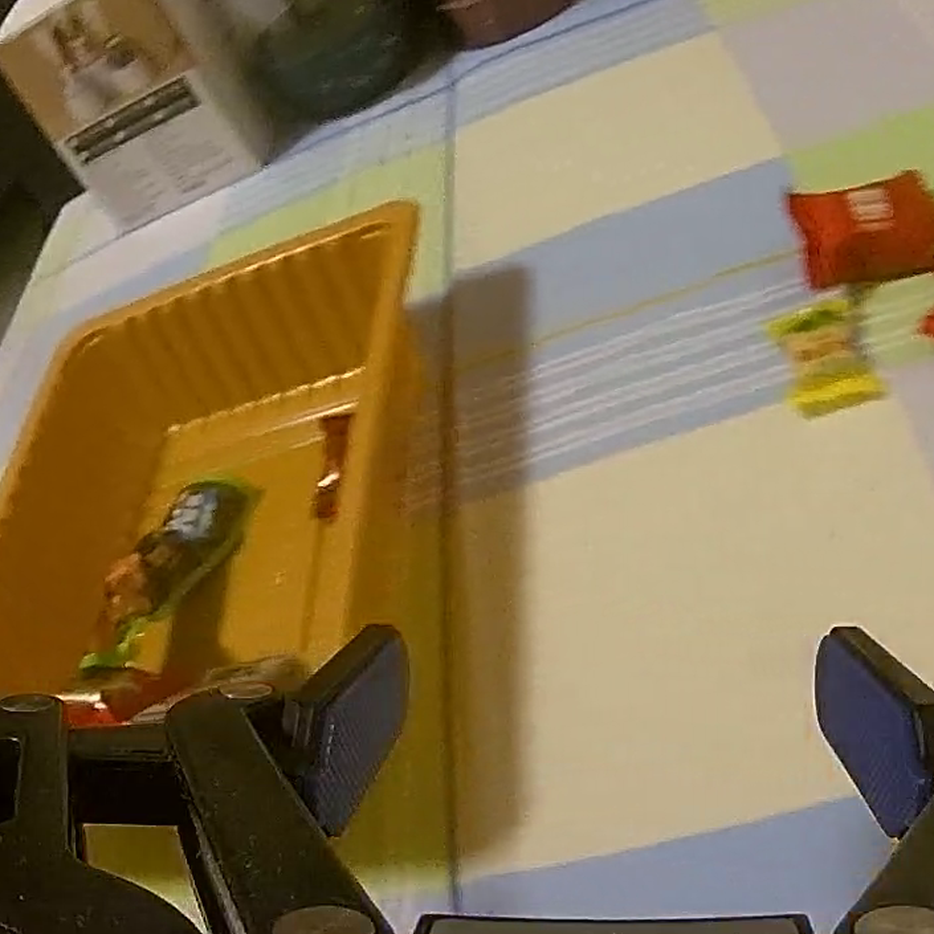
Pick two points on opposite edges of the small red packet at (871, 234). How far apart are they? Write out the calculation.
True span ≈ 3.6 cm
Endpoints: (862, 186), (880, 281)
Span in the image = √((880 - 862)² + (281 - 186)²) = 97 px
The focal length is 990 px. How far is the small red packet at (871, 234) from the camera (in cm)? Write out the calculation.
Depth = focal length · true span / span in the image = 990 · 3.6 / 97 = 36.7 cm
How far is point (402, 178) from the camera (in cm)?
56.3
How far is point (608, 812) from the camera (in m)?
0.270
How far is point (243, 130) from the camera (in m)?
0.630
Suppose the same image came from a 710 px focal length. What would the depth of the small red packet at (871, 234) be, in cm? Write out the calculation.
Depth = focal length · true span / span in the image = 710 · 3.6 / 97 = 26.4 cm
